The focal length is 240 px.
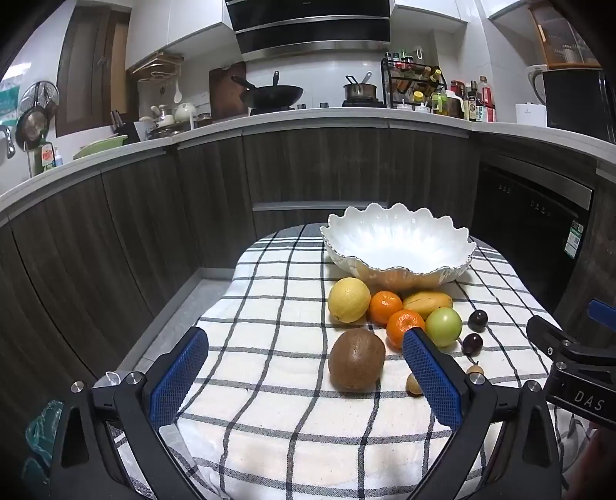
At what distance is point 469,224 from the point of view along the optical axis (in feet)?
2.889

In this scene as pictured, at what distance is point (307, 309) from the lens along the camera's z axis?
0.335 m

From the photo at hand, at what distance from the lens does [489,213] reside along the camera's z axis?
703 millimetres

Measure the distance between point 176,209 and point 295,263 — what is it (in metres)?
0.866

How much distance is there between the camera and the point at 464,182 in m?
0.803

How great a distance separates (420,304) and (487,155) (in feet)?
2.649

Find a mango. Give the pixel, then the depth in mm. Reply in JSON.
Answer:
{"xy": [427, 302], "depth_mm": 282}

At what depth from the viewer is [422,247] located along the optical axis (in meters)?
0.456

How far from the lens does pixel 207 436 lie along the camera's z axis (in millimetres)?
168

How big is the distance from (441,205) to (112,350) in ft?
4.725

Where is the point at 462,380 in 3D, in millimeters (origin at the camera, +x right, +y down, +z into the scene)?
(55, 42, 62)

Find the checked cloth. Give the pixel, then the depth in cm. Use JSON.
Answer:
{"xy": [277, 423], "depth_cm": 18.6}

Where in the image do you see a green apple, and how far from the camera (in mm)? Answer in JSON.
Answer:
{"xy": [444, 326], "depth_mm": 231}

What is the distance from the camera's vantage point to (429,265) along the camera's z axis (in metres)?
0.401

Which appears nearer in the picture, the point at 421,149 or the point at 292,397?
the point at 292,397

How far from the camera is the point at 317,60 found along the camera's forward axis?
105.2cm

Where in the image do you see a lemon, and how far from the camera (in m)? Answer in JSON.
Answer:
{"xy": [349, 299], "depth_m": 0.285}

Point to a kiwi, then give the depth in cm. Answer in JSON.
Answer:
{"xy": [356, 359], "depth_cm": 20.2}

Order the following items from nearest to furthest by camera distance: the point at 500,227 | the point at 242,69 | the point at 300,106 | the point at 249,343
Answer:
the point at 249,343 < the point at 500,227 < the point at 300,106 < the point at 242,69

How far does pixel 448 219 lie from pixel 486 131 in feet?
1.854

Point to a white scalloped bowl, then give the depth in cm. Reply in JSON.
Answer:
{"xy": [397, 246], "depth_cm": 47.3}

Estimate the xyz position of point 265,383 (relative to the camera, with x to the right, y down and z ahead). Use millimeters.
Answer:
(-43, 131, 228)

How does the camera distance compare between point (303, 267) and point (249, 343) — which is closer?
point (249, 343)
